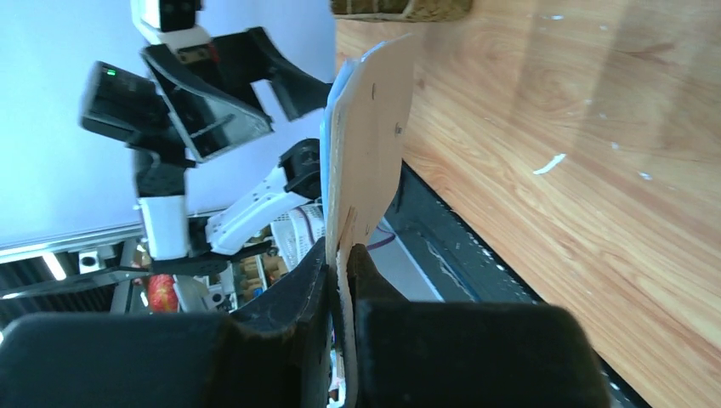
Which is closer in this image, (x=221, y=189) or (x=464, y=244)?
(x=464, y=244)

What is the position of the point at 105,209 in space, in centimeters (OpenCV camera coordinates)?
(-56.3, 1.7, 80.7)

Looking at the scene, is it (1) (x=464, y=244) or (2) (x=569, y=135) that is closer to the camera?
(2) (x=569, y=135)

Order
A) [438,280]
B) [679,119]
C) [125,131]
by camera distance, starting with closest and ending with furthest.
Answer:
[679,119] → [125,131] → [438,280]

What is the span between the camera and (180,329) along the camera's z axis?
32 mm

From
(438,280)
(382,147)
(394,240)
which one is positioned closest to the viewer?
(382,147)

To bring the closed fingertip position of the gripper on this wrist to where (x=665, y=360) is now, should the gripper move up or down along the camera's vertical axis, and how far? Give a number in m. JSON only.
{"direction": "down", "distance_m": 0.082}

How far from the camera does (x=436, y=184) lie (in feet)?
1.480

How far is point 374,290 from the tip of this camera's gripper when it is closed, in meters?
0.059

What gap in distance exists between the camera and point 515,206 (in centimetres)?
32.8

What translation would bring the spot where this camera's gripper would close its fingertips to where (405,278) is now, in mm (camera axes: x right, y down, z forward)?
(83, 105, 437)

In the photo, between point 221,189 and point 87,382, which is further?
point 221,189

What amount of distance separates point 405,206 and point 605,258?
304 millimetres

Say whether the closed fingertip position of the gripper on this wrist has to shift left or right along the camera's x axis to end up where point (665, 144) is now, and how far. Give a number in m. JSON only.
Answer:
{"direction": "right", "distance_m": 0.182}

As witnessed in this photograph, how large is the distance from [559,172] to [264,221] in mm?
445

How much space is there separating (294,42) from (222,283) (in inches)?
24.95

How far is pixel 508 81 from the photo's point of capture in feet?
1.020

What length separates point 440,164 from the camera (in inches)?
17.03

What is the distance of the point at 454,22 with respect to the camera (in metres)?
0.364

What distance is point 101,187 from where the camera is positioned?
777 millimetres

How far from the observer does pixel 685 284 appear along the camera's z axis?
0.208m

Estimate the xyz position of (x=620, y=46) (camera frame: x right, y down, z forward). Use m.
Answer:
(0.160, -0.095, 0.219)

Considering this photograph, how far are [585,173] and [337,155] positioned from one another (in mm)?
217

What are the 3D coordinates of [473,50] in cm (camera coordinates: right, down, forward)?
(11.0, -14.4, 34.4)

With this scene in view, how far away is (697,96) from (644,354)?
0.165m

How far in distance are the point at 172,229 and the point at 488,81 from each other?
46.2 cm

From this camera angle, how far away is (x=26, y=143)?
0.683m
